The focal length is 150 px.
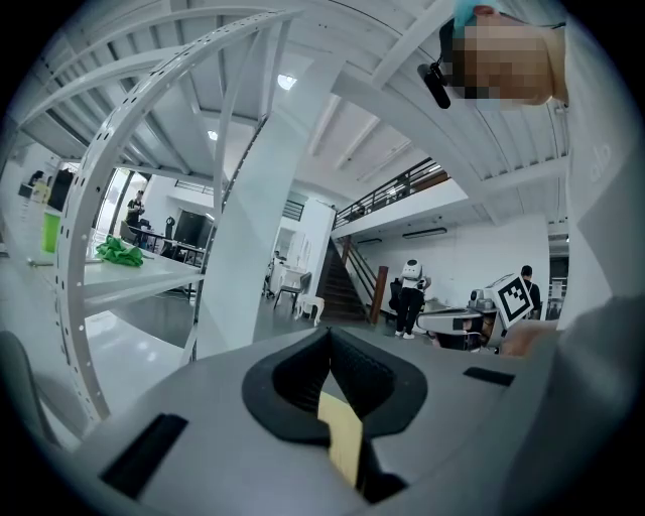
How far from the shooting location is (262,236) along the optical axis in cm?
55.1

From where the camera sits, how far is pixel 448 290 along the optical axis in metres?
2.856

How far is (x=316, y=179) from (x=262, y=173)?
21.851 feet

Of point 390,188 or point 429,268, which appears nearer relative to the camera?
point 429,268

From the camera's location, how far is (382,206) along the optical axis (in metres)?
4.292

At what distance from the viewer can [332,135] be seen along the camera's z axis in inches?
209.24

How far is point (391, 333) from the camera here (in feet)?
9.080

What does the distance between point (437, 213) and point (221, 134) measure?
11.448 feet

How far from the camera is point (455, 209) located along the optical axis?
2273 millimetres

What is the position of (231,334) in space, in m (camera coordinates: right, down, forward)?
(-0.362, 0.309, 0.498)

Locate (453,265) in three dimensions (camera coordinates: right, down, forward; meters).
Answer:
(2.966, 0.253, 2.903)

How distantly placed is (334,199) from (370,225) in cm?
308.5

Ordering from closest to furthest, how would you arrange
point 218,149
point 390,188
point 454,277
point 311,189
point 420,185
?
point 218,149, point 454,277, point 420,185, point 390,188, point 311,189

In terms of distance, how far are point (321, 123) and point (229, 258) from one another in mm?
6590

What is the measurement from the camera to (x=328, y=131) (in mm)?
5155

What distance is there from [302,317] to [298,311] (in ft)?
0.458

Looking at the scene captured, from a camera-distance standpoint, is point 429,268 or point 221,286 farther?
point 429,268

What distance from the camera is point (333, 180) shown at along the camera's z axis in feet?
21.098

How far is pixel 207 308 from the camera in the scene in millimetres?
472

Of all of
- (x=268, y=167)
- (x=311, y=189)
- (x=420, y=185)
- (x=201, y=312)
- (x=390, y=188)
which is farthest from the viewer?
(x=311, y=189)

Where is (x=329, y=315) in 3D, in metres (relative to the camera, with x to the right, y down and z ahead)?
(0.095, 1.288, 3.059)

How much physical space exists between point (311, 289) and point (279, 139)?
2.447 m

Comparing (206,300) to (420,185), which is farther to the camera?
(420,185)
